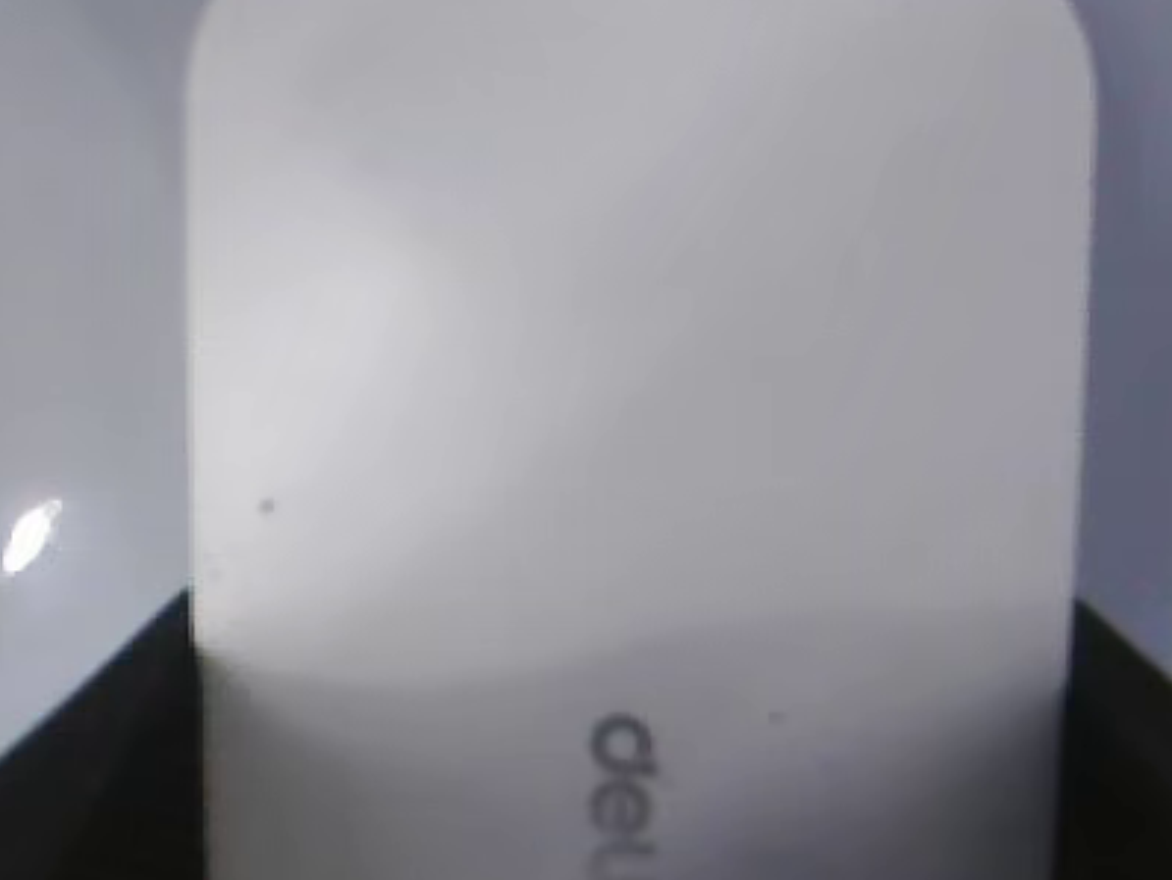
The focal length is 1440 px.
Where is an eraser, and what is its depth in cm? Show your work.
Position in the image: (628, 401)
Edges: (192, 507), (1076, 507)
Span in pixels = 1076 − 192 = 884 px
Real span ≈ 5.9 cm
Depth = focal length × real span / span in pixels = 1440 × 5.9 / 884 = 9.6 cm
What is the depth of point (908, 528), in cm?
9.6
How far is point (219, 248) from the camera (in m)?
0.094
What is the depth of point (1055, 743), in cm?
10.0
